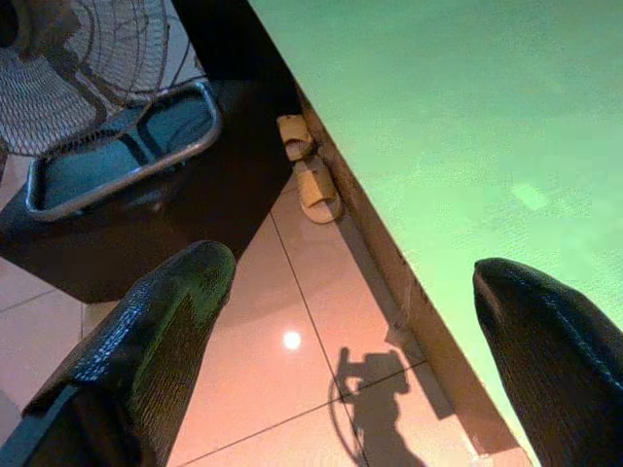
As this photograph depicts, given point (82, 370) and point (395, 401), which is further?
point (395, 401)

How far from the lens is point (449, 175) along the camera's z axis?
31.3cm

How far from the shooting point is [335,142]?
13.74 inches

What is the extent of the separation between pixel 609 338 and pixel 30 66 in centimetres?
74.1

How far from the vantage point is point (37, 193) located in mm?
728

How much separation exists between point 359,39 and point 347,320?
0.563 m

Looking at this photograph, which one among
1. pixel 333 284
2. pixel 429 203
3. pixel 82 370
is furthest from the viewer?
pixel 333 284

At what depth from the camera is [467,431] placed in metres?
0.689

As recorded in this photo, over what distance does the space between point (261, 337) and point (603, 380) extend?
32.48 inches

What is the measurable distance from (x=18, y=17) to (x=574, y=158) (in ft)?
2.136

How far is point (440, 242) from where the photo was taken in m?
0.283

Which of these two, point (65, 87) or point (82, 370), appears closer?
point (82, 370)

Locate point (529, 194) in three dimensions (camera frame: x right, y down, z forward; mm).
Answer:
(157, -30, 294)

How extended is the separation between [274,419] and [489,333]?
2.465 feet

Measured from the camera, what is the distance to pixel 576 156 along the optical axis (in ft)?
1.004

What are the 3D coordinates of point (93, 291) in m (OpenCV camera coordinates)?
(-0.502, 0.128, 0.890)

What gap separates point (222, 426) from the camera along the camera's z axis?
30.21 inches

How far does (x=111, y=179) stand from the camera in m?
0.716

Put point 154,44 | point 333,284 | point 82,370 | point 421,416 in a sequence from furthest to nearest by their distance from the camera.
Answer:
point 333,284
point 421,416
point 154,44
point 82,370

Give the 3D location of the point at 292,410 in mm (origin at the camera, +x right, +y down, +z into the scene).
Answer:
(-47, 337, 762)

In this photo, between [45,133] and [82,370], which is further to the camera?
[45,133]

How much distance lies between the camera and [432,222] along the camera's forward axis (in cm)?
29.2

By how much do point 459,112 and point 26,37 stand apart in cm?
56.5
